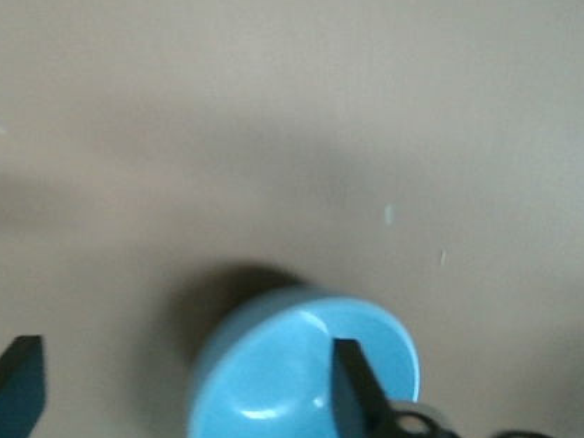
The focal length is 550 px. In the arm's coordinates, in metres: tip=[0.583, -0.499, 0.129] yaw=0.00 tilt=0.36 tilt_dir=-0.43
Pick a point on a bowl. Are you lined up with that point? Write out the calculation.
Bowl: pixel (301, 396)
Going straight down, the gripper lands at: (121, 238)
Offset right in the picture: about 0.095 m
Offset up in the picture: about -0.105 m
Picture right, in the arm's axes = (cos(yaw), sin(yaw)) = (cos(0.00), sin(0.00)) = (1.000, 0.000)
Picture up, in the arm's axes = (-sin(yaw), cos(yaw)) = (0.000, 1.000)
Move = offset right * picture right + offset up * picture up = 0.095 * (1.000, 0.000) + (-0.105) * (0.000, 1.000) = (0.095, -0.105) m
Target = tip + move = (0.583, -0.499) + (0.095, -0.105) = (0.678, -0.604) m
Distance to move = sqrt(0.095^2 + (-0.105)^2) = 0.142 m
Lined up (within 0.02 m)? 0.142 >= 0.02, so no
